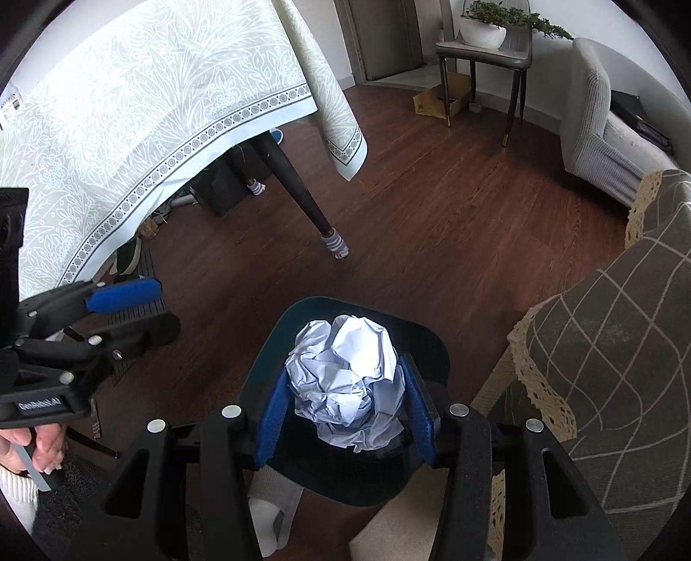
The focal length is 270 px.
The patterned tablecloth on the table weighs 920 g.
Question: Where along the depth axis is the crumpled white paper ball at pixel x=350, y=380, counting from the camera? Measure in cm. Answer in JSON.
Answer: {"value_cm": 9.3}

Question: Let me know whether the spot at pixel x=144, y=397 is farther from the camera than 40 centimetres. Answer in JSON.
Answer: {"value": true}

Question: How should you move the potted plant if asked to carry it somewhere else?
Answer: Keep it upright, supporting the pot.

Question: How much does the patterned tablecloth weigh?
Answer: The patterned tablecloth weighs 920 g.

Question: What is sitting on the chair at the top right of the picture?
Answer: It is a green leafy plant in a white pot.

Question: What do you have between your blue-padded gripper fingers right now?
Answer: A crumpled ball of white paper is between them.

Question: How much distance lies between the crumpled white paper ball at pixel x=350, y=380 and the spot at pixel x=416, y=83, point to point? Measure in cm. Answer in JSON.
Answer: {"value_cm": 214.1}

